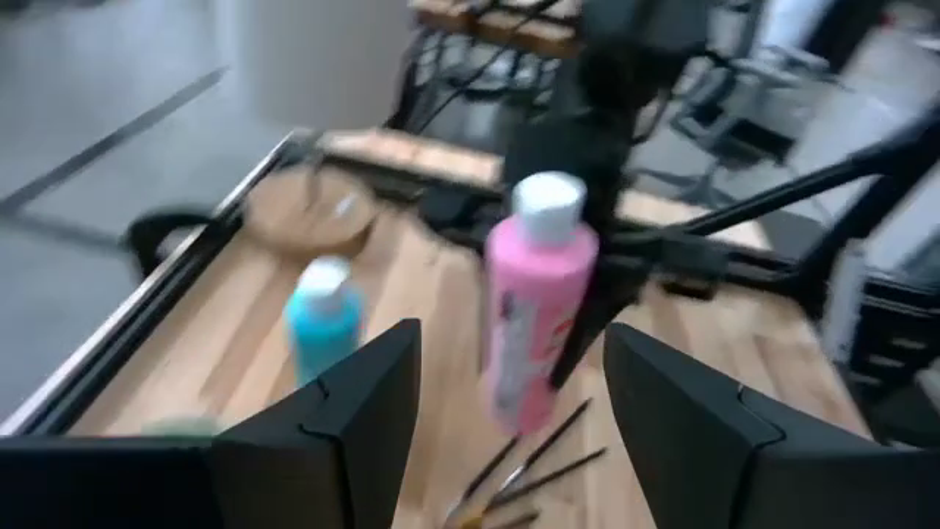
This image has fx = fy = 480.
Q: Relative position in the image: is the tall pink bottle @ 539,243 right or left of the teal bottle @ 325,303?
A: right
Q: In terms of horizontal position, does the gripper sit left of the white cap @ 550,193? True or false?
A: True
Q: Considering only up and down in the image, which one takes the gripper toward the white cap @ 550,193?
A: up
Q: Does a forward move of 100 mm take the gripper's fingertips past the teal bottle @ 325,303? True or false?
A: False
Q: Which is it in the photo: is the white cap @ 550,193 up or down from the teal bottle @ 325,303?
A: up
